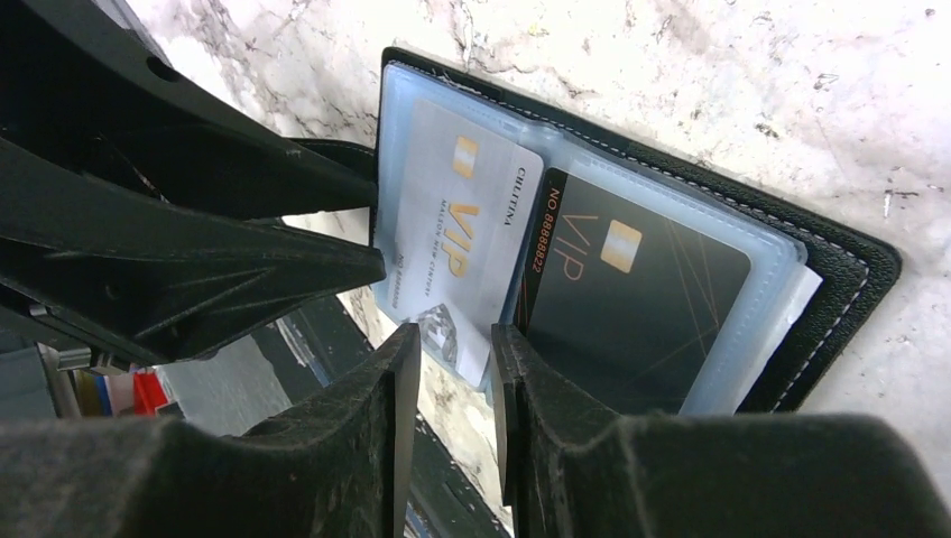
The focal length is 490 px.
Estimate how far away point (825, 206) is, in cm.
9.5
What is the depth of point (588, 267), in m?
0.12
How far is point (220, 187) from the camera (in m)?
0.17
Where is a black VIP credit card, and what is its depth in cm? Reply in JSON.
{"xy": [631, 283], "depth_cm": 11.7}
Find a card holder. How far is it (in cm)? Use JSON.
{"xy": [857, 262], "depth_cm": 9.0}
